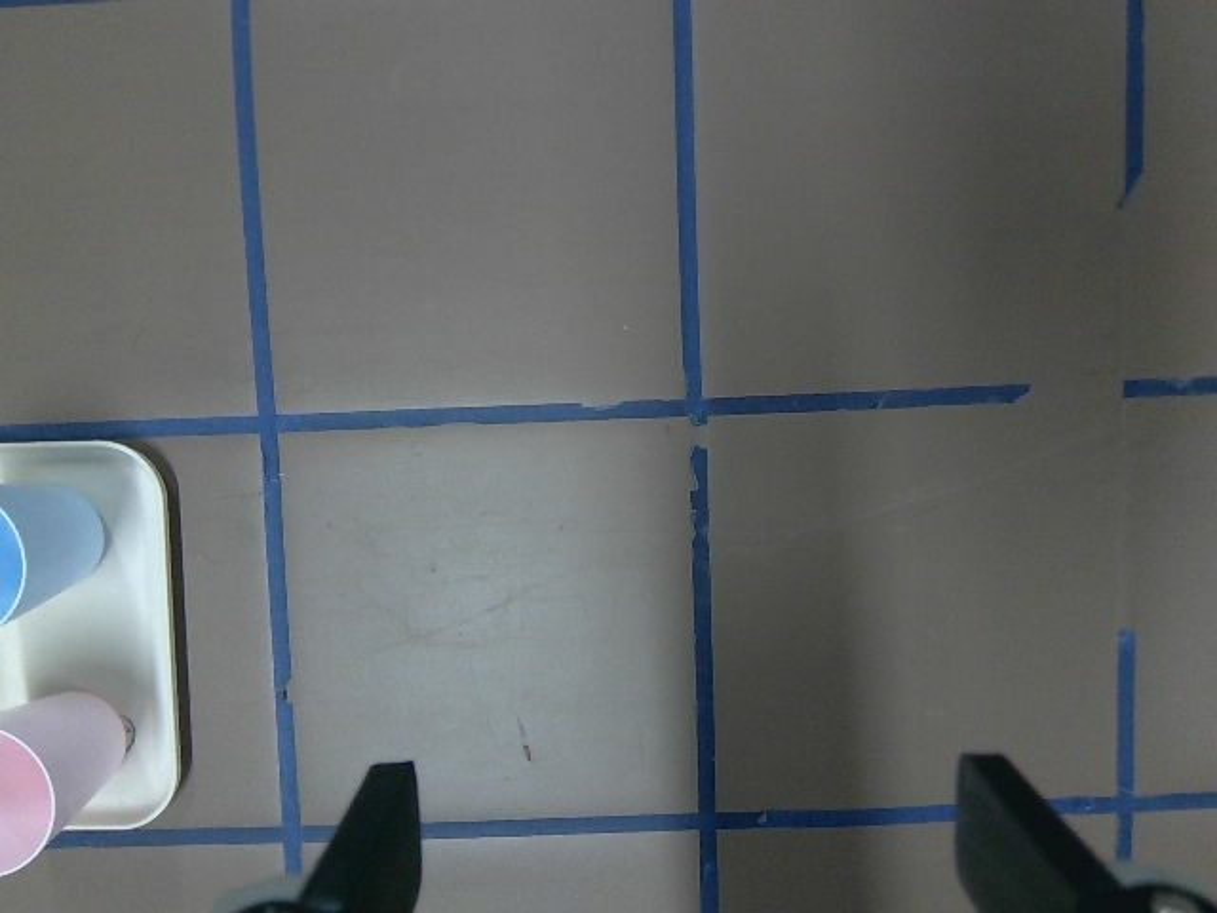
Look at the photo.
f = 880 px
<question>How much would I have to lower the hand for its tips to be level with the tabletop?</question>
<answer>The fingertips are 33.5 cm off the tabletop.</answer>
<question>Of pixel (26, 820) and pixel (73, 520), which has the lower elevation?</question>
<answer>Of pixel (26, 820) and pixel (73, 520), pixel (73, 520) is lower.</answer>
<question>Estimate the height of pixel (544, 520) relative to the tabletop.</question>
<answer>Measured up from the tabletop, pixel (544, 520) is at 0.0 cm.</answer>
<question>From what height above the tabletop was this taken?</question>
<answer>The camera is 49.1 cm above the tabletop.</answer>
